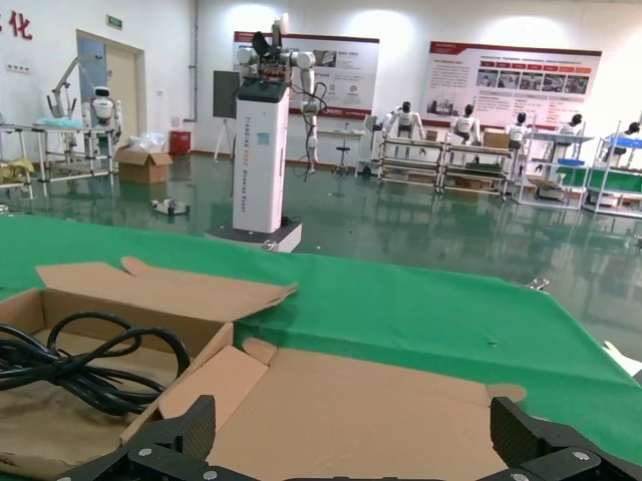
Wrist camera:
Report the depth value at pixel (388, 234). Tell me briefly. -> 382.6 cm, roughly.
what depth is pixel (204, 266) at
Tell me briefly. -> It's about 72.2 cm away.
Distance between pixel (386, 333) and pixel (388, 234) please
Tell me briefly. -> I'd say 334.4 cm.
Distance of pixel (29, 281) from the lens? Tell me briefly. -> Around 59.2 cm.
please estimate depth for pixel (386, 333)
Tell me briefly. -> Looks like 53.4 cm.
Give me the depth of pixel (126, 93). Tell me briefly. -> 606.5 cm.
